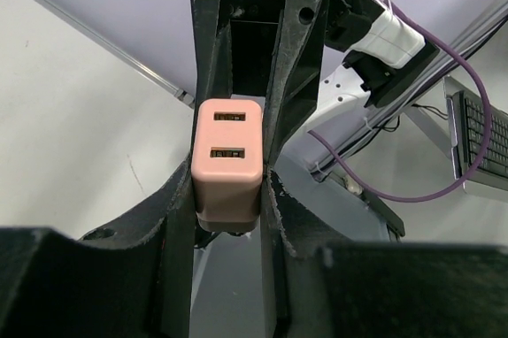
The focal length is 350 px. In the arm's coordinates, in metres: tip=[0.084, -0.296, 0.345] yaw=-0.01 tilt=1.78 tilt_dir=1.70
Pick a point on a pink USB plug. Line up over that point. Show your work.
Pink USB plug: pixel (227, 168)
Where the gripper would land: (232, 171)
Error right in the picture ≈ -0.012 m
Error up in the picture ≈ -0.021 m
Picture right, in the arm's axes = (cos(yaw), sin(yaw)) = (cos(-0.01), sin(-0.01)) = (1.000, -0.010)
Picture up, in the arm's axes = (-sin(yaw), cos(yaw)) = (0.010, 1.000)
Move = error right × picture right + error up × picture up = -0.012 × (1.000, -0.010) + (-0.021) × (0.010, 1.000) = (-0.012, -0.021) m
New position = tip + move = (0.084, -0.296) + (-0.012, -0.021) = (0.072, -0.317) m
Distance to move = √((-0.012)² + (-0.021)²) = 0.024 m
Lined up to begin with (within 0.02 m)? 0.024 ≥ 0.02, so no
